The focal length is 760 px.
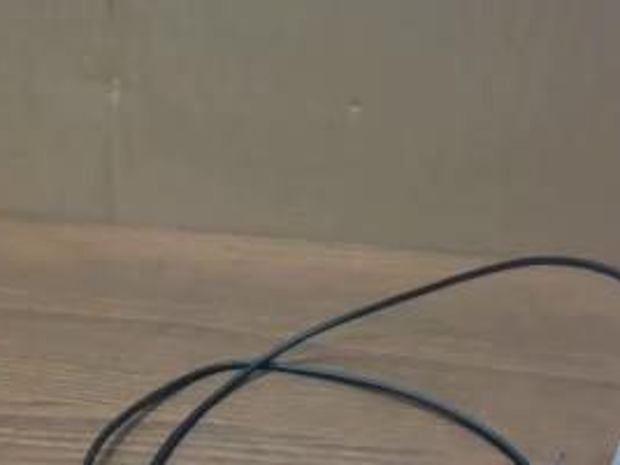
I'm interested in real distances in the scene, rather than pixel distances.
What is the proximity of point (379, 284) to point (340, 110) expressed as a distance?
14.0cm

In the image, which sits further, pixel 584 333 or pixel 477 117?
pixel 477 117

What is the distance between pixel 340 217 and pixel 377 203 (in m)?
0.032

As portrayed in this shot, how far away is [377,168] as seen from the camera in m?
0.628

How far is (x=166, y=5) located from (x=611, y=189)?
0.370 metres

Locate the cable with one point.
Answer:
[172, 442]

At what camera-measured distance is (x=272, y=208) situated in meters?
0.642

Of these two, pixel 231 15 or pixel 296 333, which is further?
pixel 231 15

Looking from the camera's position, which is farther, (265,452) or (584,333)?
(584,333)

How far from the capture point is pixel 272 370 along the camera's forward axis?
464 millimetres

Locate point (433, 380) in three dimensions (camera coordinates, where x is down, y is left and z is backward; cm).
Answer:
(8.9, -7.1, -47.5)

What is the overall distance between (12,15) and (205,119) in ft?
0.591

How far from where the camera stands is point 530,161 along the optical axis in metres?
0.625

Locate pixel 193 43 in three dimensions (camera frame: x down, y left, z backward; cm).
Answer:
(-15.0, 9.2, -59.3)

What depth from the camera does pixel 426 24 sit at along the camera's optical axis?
588 mm

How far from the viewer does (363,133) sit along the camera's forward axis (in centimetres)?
61.8

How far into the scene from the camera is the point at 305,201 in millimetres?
639

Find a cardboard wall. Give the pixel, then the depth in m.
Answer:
(159, 22), 0.587 m

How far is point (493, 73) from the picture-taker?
601 mm
